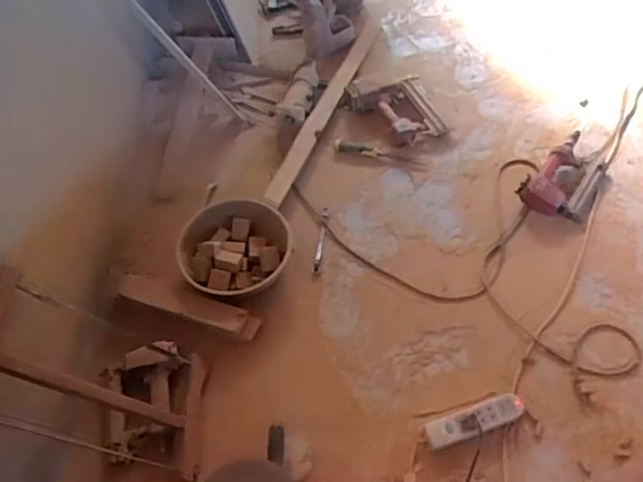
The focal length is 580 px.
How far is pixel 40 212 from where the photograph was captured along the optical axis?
4.566 feet

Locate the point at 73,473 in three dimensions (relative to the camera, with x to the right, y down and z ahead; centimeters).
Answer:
(-48.8, 45.7, 113.7)

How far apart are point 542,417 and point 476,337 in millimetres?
214

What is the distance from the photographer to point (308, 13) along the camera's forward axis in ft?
5.790

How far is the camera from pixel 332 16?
177.1cm

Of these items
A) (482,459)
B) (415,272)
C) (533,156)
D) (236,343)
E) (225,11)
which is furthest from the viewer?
(225,11)

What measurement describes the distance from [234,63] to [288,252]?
2.336 feet

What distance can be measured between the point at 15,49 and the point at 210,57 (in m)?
0.556

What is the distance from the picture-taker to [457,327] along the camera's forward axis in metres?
1.323

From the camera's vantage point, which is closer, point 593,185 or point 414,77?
point 593,185

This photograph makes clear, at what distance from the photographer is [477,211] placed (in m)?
1.499

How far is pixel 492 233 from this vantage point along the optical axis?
57.62 inches

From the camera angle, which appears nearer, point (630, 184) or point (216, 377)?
point (216, 377)

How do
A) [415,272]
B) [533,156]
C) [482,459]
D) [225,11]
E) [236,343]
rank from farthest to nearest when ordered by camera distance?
[225,11] → [533,156] → [415,272] → [236,343] → [482,459]

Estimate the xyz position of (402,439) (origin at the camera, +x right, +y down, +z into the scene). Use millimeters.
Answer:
(167, 410, 1196)

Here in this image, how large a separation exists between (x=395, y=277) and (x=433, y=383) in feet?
0.902

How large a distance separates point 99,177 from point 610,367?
1299 millimetres

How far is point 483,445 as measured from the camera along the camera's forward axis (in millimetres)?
1160

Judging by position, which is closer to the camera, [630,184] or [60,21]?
[60,21]

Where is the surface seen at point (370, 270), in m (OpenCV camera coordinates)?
(0.119, 0.072, 1.419)

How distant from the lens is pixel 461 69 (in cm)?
178.3

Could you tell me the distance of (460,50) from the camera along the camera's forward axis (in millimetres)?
1845

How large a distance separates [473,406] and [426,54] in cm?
111.5
